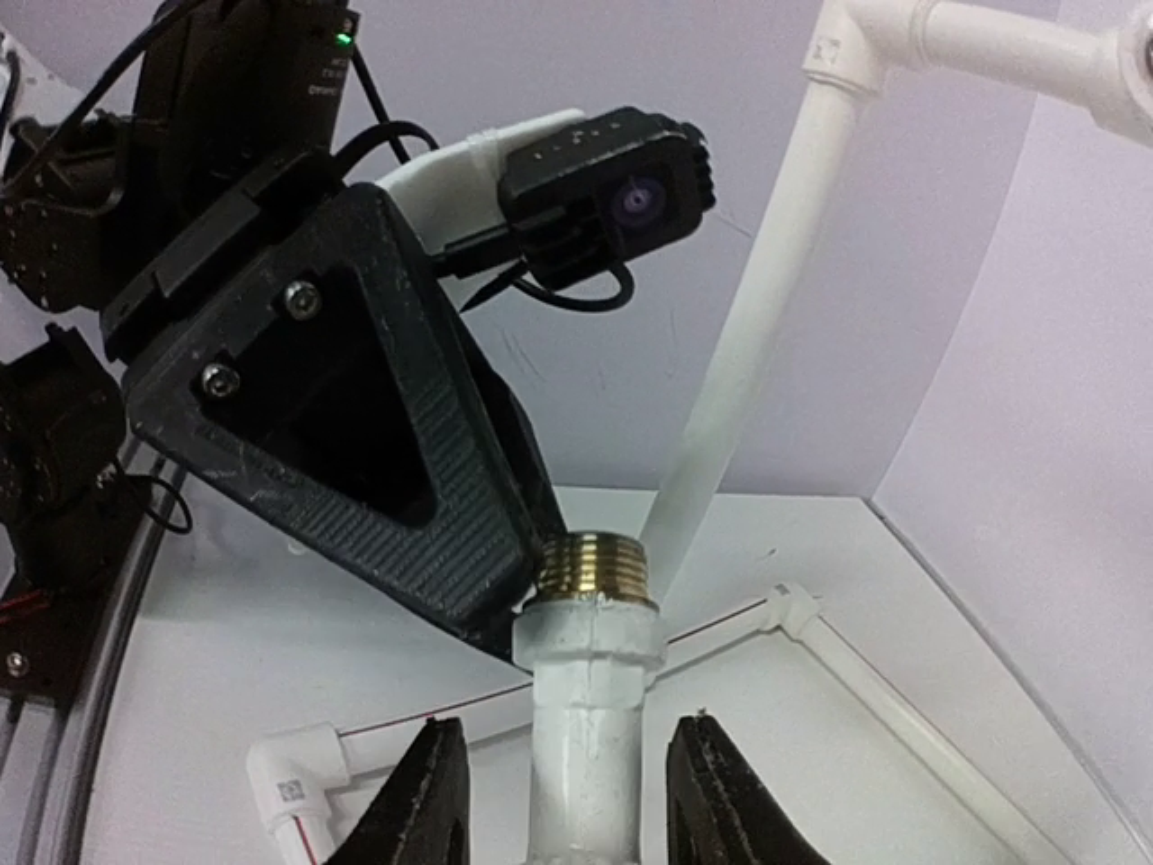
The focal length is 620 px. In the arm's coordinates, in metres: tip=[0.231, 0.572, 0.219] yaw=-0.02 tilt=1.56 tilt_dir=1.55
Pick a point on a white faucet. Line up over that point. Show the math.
White faucet: at (588, 707)
Spot straight below the gripper: (576, 743)
Offset right in the image ≈ -0.002 m
Offset up in the image ≈ -0.003 m
Image right, in the arm's axes = (cos(yaw), sin(yaw)) = (cos(-0.02), sin(-0.02)) = (1.000, -0.020)
Image up, in the arm's axes = (-sin(yaw), cos(yaw)) = (0.020, 1.000)
Move = offset right × image right + offset up × image up = -0.002 × (1.000, -0.020) + (-0.003) × (0.020, 1.000) = (-0.002, -0.003) m
Goal = tip + move = (0.231, 0.572) + (-0.002, -0.003) = (0.229, 0.569) m
Distance to move = √((-0.002)² + (-0.003)²) = 0.004 m
Lined up already (within 0.02 m)? 0.004 < 0.02, so yes
